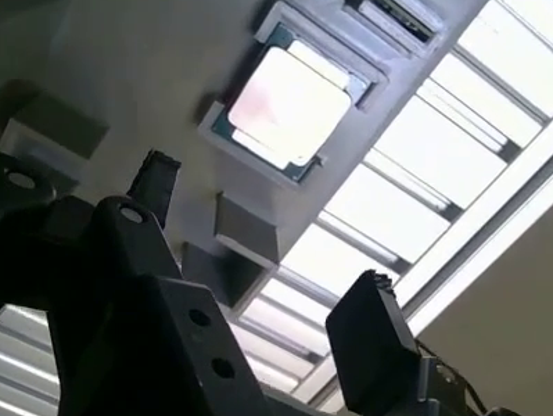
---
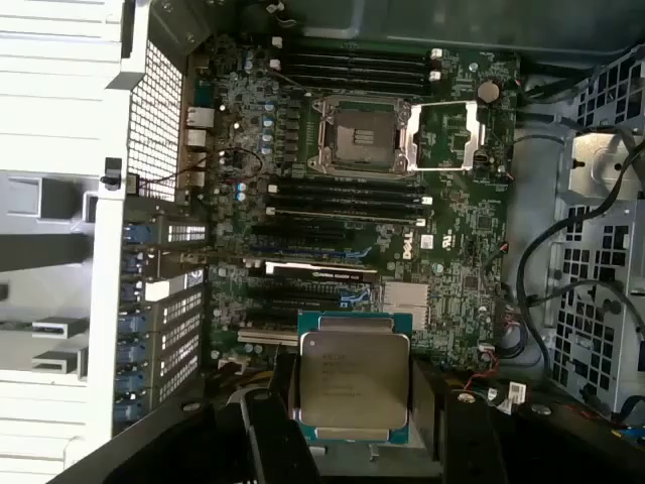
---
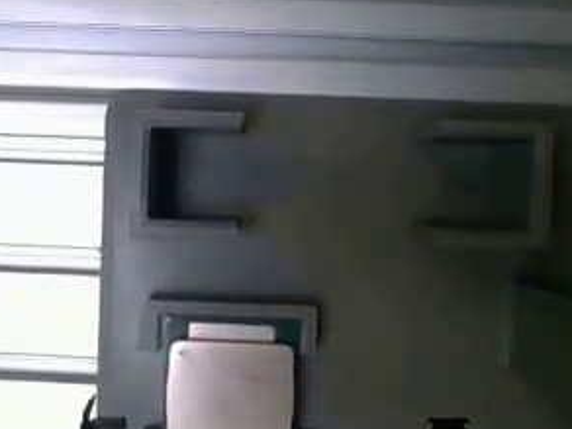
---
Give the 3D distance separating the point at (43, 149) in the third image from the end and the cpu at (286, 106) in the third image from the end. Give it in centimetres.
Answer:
roughly 10.1 cm
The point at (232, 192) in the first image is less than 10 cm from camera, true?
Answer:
no
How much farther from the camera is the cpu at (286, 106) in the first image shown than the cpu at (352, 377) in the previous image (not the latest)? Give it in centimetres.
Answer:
7.9 cm
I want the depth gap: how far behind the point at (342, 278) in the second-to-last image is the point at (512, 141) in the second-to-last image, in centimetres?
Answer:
roughly 6.1 cm
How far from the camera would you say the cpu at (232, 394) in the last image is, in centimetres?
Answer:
roughly 25.8 cm
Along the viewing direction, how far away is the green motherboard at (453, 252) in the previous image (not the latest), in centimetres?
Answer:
roughly 38.7 cm
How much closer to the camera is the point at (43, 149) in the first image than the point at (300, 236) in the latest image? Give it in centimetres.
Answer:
5.6 cm
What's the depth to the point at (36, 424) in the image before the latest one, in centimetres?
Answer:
roughly 42.6 cm
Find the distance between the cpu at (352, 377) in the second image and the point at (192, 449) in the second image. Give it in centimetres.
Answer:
roughly 7.5 cm
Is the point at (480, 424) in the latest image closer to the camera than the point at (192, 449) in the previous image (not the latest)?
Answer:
no
